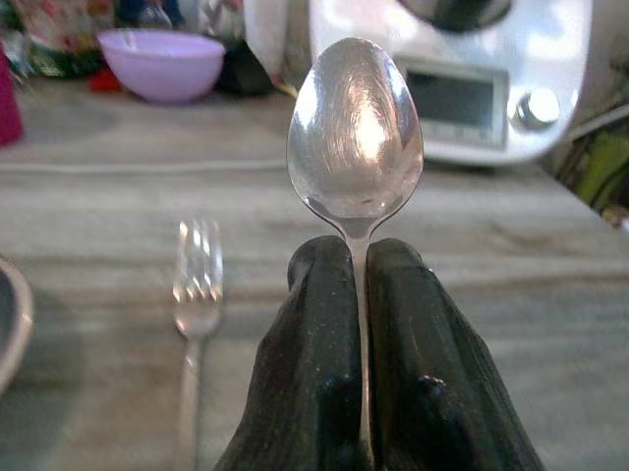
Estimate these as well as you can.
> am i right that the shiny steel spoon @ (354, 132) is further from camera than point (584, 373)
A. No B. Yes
A.
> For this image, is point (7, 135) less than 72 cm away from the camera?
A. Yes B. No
A.
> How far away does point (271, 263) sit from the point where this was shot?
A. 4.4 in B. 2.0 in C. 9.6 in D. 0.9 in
C.
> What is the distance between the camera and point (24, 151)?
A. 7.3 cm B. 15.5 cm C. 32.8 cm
C.
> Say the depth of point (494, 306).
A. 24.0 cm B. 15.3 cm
A.
